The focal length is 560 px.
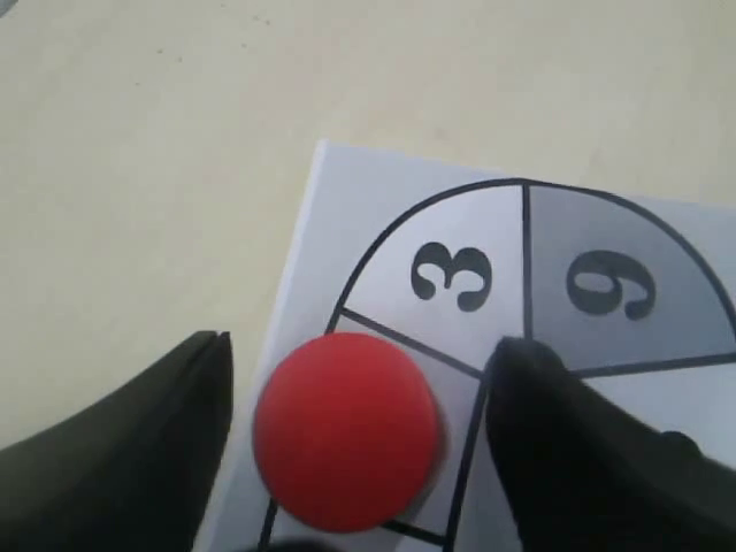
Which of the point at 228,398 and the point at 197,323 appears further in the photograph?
the point at 197,323

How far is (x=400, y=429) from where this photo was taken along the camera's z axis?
9.8 cm

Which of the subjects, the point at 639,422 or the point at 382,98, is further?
the point at 382,98

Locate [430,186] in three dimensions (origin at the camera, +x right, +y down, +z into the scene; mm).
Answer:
(20, -19, 172)

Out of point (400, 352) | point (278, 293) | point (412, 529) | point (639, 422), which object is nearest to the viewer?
point (639, 422)

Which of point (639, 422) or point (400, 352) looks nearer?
point (639, 422)

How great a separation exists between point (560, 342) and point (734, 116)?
0.083 m

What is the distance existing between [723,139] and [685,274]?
0.138 ft

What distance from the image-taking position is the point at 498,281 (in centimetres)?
15.8

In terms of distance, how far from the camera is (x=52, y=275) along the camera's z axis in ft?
0.605

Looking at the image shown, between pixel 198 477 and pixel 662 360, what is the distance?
114mm

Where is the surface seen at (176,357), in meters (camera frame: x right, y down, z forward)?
(-0.033, 0.019, 0.101)

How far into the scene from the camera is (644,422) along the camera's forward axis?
140 mm

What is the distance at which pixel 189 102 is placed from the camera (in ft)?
0.653

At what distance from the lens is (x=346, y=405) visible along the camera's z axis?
0.101 meters

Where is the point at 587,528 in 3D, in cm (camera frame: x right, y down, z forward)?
(2.9, 3.6, 7.4)

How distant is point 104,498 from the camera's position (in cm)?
6.5

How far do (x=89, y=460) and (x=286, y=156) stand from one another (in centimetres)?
12.9

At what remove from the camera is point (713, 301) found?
0.482 ft

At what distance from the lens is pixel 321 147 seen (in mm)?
183

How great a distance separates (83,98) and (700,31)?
0.682 feet

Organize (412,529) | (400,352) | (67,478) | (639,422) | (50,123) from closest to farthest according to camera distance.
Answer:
(67,478)
(639,422)
(400,352)
(412,529)
(50,123)

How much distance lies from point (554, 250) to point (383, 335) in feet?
0.175
